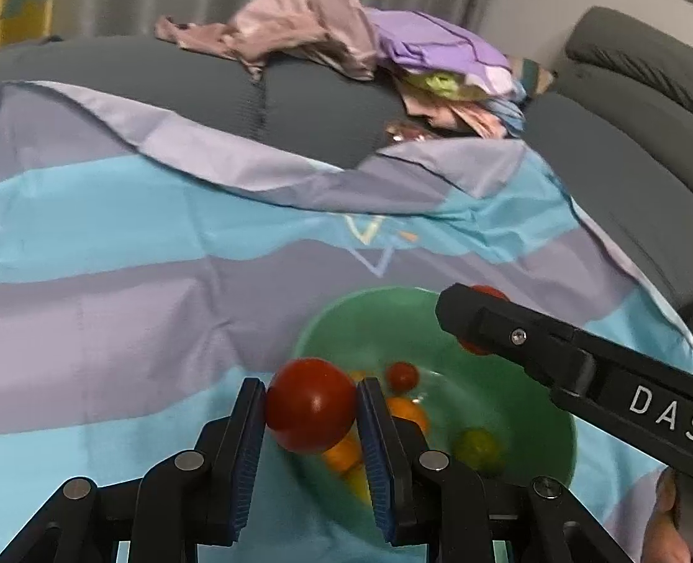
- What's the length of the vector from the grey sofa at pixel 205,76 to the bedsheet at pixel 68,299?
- about 42.1 cm
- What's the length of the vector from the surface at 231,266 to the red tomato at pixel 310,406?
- about 28.2 cm
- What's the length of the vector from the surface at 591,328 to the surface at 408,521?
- about 57.7 cm
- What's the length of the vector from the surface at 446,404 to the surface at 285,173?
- about 37.5 cm
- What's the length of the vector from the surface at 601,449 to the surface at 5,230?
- about 72.8 cm
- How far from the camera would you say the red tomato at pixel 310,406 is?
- about 11.0 cm
